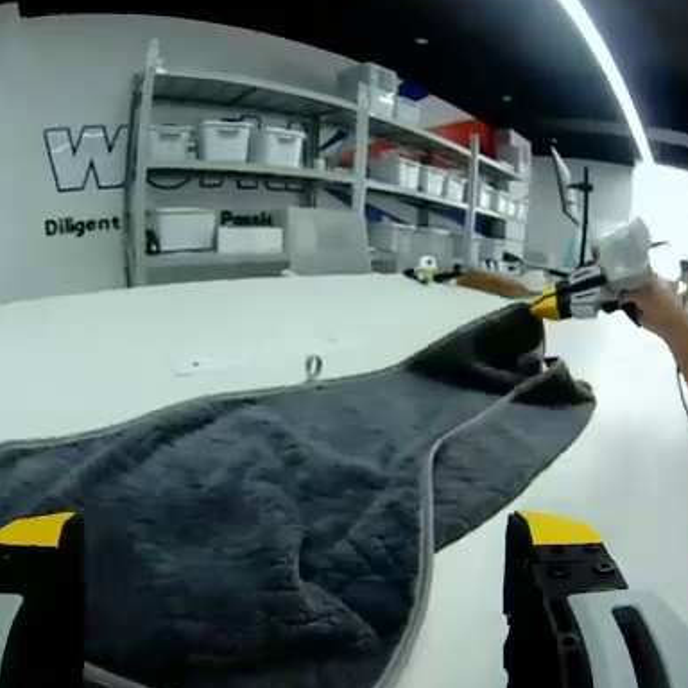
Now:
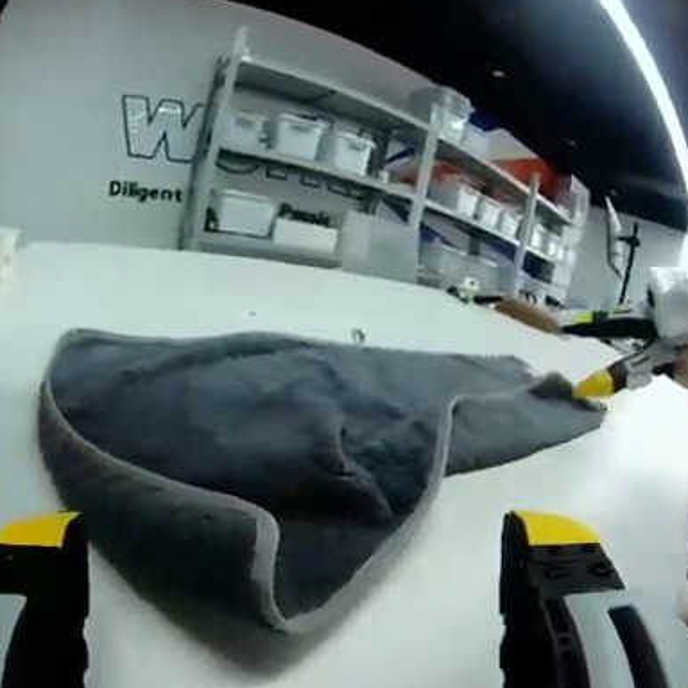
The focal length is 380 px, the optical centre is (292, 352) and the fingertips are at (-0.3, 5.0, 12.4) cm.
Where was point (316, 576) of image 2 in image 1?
out of view
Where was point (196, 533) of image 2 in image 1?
out of view
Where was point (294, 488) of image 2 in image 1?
[256, 646]
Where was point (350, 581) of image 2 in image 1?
out of view
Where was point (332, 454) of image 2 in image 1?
[291, 598]
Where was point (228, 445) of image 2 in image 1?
[169, 588]
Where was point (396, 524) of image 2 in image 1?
[388, 650]
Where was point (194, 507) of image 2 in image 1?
out of view
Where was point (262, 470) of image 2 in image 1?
[212, 627]
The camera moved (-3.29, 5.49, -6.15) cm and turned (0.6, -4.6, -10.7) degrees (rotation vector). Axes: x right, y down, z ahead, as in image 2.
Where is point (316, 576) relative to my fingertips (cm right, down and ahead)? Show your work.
In image 1: out of view, so can't triangulate
Depth by eye ≈ 15.5 cm
Right of the camera ≈ 1.1 cm
Down from the camera ≈ 10.4 cm
Offset = (right, down, depth) − fingertips = (1.1, 10.4, 15.5) − (-0.3, 5.0, 12.4) = (1.4, 5.4, 3.1) cm
Between the fingers? no
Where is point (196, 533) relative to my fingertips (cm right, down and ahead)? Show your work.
In image 1: out of view, so can't triangulate
Depth by eye ≈ 13.5 cm
Right of the camera ≈ -3.8 cm
Down from the camera ≈ 7.2 cm
Offset = (right, down, depth) − fingertips = (-3.8, 7.2, 13.5) − (-0.3, 5.0, 12.4) = (-3.5, 2.2, 1.1) cm
Between the fingers? no
